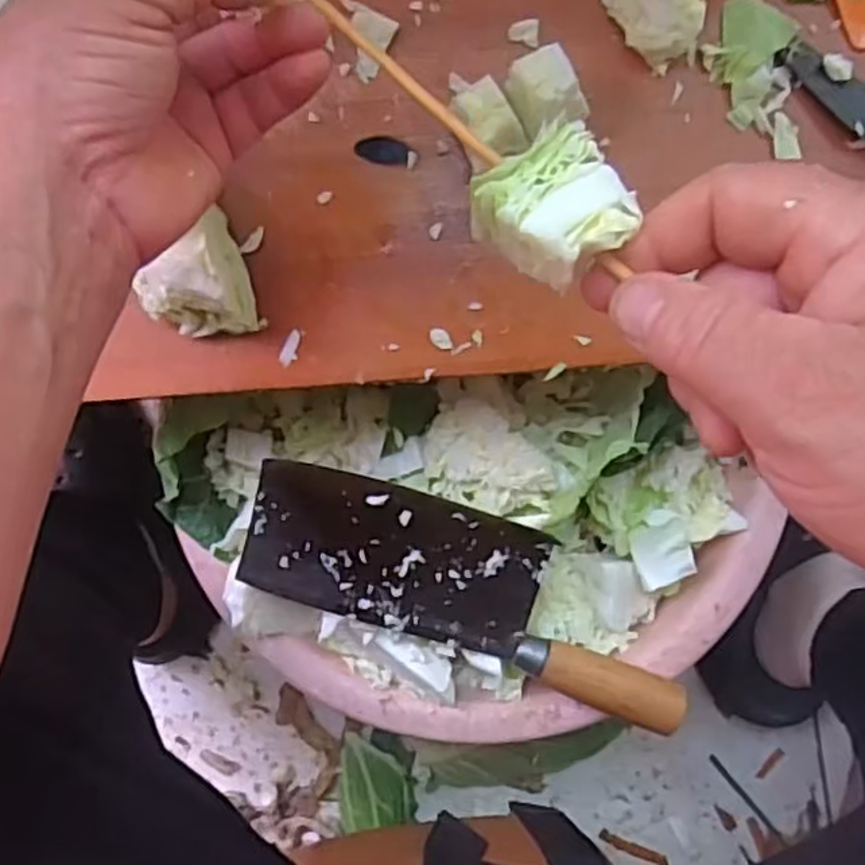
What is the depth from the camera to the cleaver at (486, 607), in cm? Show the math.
Opposite edges: (245, 535), (686, 694)
Physical size parallel to the image plane ≈ 26.9 cm
Size in the image = √((686 - 245)² + (694 - 535)²) = 469 px
Focal length ≈ 830 px
Depth = focal length × physical size / size in the image = 830 × 26.9 / 469 = 47.6 cm
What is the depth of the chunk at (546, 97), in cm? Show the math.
Opposite edges: (552, 42), (581, 120)
Physical size parallel to the image plane ≈ 3.8 cm
Size in the image = √((581 - 552)² + (120 - 42)²) = 83 px
Depth = focal length × physical size / size in the image = 830 × 3.8 / 83 = 38.0 cm
